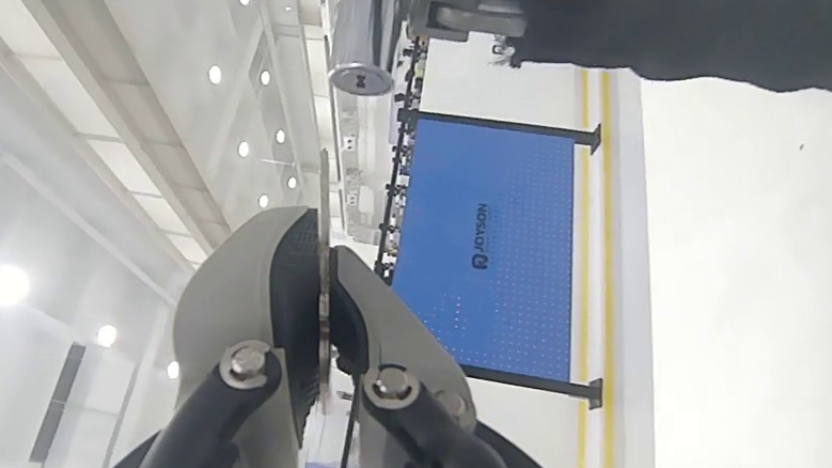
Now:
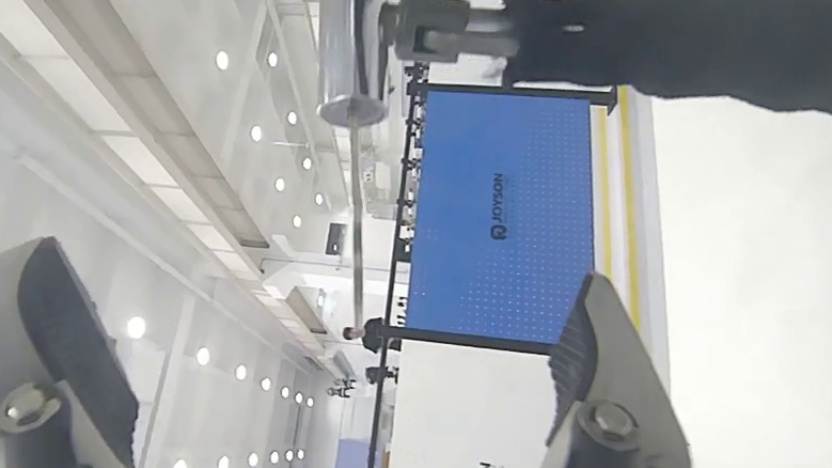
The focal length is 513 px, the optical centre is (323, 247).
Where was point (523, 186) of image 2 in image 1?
[506, 218]
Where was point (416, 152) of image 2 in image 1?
[401, 178]
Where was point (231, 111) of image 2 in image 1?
[220, 125]
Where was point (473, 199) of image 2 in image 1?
[456, 227]
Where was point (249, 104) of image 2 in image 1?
[238, 119]
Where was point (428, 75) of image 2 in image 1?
[420, 100]
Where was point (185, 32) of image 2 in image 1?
[180, 43]
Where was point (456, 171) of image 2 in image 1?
[440, 199]
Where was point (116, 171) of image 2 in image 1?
[100, 176]
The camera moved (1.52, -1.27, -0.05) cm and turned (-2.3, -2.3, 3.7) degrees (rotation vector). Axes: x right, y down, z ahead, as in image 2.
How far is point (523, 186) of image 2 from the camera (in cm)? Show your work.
Match in image 1: (506, 218)
Lens distortion: small
With the camera's turn undone = (506, 218) rotated by (2.3, 2.3, -3.7) degrees = (527, 184)
Shift in x = 527 - 523 = 4 px, too small to triangulate
Depth by eye: about 280.6 cm
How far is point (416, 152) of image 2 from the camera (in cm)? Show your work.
Match in image 1: (401, 178)
Lens distortion: small
With the camera's turn undone = (401, 178) rotated by (2.3, 2.3, -3.7) degrees = (417, 151)
Shift in x = 417 - 416 = 1 px, too small to triangulate
Depth by eye: about 306.4 cm
